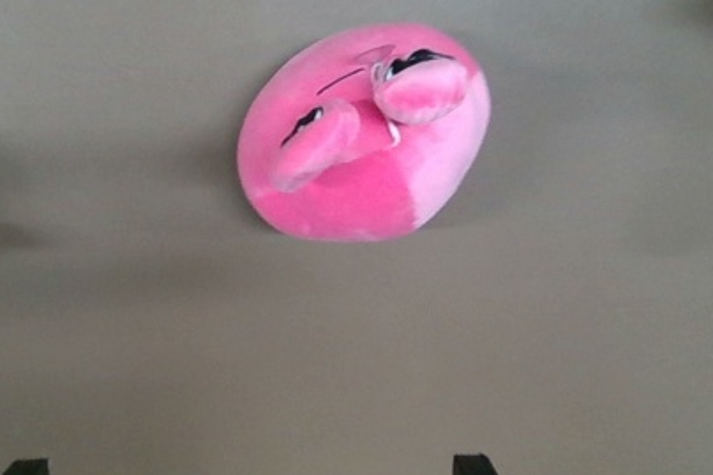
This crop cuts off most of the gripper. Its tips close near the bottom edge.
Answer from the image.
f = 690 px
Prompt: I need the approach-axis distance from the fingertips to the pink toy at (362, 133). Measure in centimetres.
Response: 26.0 centimetres

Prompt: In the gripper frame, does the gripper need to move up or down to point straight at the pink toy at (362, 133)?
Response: up

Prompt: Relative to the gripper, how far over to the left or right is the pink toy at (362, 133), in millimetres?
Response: 52 millimetres to the right

